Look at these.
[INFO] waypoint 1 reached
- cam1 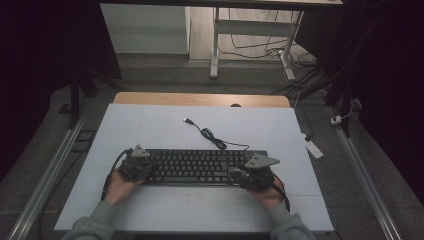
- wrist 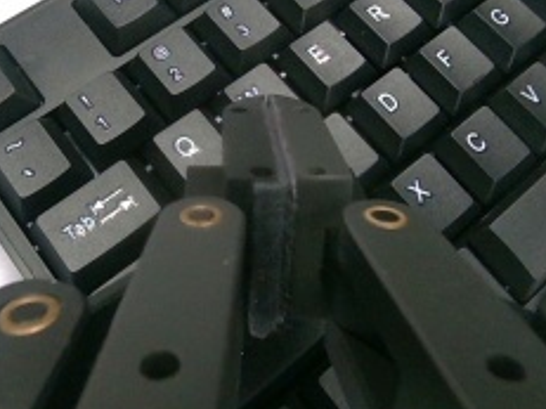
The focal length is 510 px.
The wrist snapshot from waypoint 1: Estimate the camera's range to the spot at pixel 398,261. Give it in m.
0.071 m
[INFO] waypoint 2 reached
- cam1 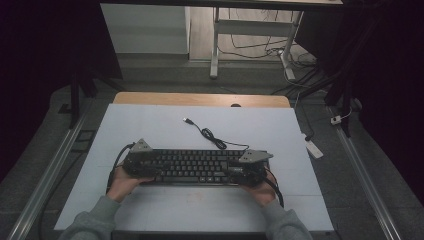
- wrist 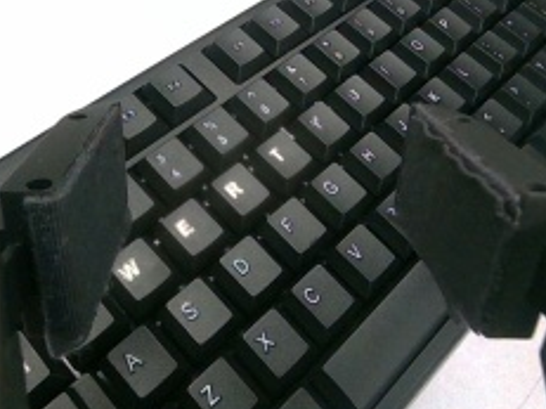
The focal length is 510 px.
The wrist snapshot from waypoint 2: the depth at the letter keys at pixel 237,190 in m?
0.151 m
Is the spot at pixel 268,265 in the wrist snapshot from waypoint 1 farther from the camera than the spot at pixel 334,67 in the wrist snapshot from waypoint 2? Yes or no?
no
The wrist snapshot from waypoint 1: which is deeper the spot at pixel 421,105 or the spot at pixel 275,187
the spot at pixel 421,105
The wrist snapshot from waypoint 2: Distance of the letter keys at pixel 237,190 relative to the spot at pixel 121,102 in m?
0.047 m
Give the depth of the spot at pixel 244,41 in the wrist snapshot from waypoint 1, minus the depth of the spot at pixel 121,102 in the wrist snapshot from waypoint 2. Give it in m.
-0.042 m
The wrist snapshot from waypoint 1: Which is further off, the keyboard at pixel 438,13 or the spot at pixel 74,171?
the keyboard at pixel 438,13
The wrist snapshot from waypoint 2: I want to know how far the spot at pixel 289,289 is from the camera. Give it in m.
0.144 m
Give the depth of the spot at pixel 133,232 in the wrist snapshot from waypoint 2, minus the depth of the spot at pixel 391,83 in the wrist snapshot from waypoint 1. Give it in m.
0.024 m
